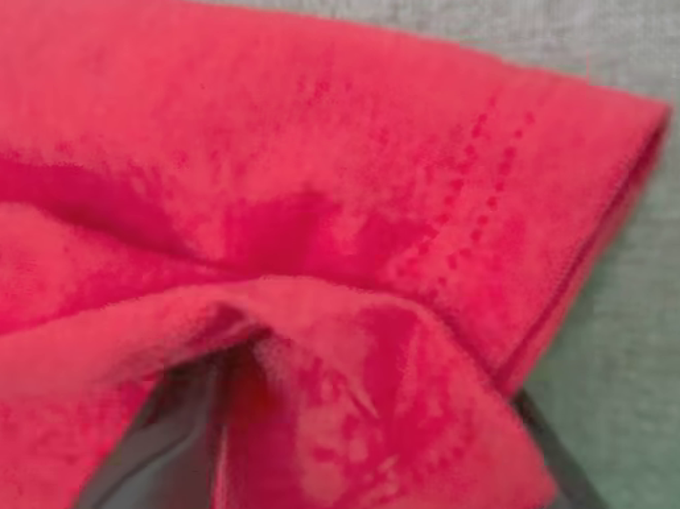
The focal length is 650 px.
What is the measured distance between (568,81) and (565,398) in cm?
4.3

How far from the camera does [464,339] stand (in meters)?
0.089

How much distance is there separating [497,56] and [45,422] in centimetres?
10.1

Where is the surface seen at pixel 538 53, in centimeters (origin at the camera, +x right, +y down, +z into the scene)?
(2.7, -2.7, 9.1)

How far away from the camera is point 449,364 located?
3.20 inches

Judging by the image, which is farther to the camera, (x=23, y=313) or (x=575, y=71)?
(x=23, y=313)

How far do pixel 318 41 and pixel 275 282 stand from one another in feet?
0.115

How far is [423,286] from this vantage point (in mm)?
92

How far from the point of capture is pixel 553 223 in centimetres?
8.6

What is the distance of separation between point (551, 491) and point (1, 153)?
0.098 metres

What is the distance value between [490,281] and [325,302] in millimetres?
23

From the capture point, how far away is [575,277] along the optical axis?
0.087 metres

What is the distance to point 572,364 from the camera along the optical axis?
89 millimetres

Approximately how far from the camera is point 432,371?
8.2 cm

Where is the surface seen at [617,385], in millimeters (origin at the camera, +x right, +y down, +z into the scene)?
(38, 18, 87)

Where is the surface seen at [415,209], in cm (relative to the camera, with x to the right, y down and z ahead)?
(1.1, -0.6, 9.2)

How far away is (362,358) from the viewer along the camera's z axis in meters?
0.083

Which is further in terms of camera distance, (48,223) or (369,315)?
(48,223)

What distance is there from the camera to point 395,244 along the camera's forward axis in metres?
0.093

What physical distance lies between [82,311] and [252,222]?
0.109 ft

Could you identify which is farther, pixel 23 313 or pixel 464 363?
pixel 23 313
